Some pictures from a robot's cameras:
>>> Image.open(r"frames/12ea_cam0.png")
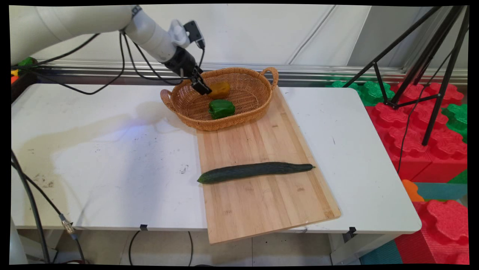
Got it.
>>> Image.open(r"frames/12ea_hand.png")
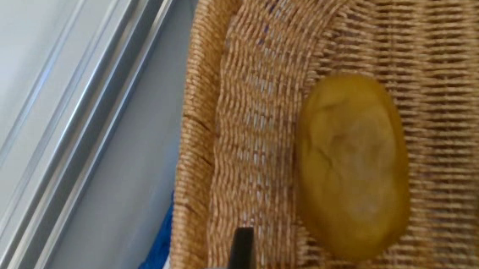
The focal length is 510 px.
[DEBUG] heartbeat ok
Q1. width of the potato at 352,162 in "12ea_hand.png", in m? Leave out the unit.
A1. 0.053

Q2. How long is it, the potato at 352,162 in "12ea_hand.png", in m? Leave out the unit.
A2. 0.091

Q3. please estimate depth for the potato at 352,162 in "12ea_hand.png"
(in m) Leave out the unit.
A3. 0.236

